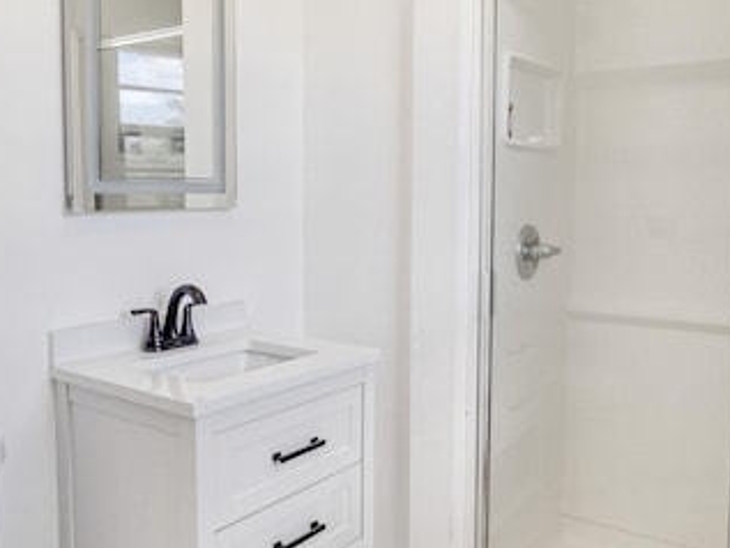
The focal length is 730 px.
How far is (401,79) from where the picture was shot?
2101mm

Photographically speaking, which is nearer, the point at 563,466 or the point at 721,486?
the point at 721,486

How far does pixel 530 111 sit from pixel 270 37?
810mm

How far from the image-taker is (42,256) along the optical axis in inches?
63.4

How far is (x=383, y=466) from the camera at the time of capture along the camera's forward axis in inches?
87.9

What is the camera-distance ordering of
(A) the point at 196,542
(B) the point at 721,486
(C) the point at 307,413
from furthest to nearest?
1. (B) the point at 721,486
2. (C) the point at 307,413
3. (A) the point at 196,542

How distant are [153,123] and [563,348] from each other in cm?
147

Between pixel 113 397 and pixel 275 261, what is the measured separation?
808 millimetres

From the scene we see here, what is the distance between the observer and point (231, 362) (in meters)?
1.99

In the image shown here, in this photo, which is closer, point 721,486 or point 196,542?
point 196,542

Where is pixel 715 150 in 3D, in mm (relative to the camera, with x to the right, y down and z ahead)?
(958, -341, 2038)

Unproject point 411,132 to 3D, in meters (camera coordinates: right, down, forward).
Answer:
(0.13, -0.40, 2.07)

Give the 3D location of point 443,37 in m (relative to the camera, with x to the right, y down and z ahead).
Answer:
(0.21, -0.64, 1.95)

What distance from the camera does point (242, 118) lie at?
2.08m

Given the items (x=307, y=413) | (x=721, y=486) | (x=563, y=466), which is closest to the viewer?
(x=307, y=413)

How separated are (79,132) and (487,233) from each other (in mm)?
1111

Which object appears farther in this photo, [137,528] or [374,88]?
[374,88]

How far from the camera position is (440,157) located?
78.4 inches

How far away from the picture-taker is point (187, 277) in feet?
6.43

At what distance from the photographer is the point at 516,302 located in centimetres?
223

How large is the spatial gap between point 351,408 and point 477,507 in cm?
61

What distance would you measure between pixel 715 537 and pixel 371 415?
1008 millimetres

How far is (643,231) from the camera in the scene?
2.29 metres
